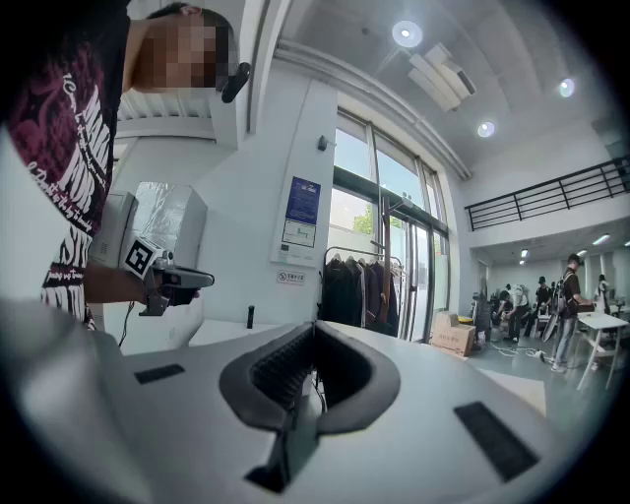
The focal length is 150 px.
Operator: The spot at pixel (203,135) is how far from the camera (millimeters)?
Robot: Roughly 1032 millimeters from the viewpoint.
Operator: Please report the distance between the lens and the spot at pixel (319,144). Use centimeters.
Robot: It's roughly 151.5 centimeters from the lens.
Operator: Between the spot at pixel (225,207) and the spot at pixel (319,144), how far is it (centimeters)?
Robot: That's roughly 124.9 centimeters.
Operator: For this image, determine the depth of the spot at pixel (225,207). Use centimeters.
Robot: I'd estimate 113.4 centimeters.
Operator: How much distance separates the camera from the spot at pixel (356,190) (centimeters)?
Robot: Somewhere near 202.2 centimeters.
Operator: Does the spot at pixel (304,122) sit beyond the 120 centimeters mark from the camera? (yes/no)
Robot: Yes.
